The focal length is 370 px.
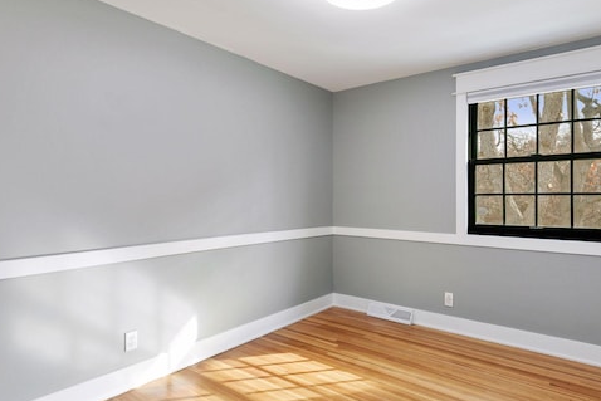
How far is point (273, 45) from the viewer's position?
3069mm

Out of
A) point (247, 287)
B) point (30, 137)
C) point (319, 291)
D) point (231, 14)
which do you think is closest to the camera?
point (30, 137)

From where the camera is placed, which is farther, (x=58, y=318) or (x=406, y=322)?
(x=406, y=322)

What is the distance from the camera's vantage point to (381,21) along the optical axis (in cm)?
259

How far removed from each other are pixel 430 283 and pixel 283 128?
2.11 meters

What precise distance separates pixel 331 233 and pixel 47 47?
9.89 feet

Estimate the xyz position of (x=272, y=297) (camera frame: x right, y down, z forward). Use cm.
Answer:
(-26, 94, 360)

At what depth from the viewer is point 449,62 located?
129 inches

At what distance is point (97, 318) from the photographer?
7.91 feet

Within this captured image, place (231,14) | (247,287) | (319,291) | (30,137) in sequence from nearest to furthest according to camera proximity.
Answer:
(30,137), (231,14), (247,287), (319,291)

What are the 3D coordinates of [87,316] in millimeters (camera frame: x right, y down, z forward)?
(-1301, 714, 2366)

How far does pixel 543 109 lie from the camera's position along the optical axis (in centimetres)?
299

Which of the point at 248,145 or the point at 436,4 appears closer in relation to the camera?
the point at 436,4

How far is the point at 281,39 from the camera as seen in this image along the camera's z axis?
2940 mm

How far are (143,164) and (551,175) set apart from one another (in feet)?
10.4

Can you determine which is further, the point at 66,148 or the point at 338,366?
the point at 338,366

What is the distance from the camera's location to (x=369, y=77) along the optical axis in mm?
3769

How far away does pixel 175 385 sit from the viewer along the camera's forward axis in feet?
8.52

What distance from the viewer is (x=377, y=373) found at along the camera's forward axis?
8.66 ft

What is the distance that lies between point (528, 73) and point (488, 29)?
2.06ft

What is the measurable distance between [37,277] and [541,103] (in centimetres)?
381

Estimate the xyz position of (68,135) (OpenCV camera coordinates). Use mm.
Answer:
(-1360, -383, 2308)

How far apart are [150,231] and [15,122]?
974mm
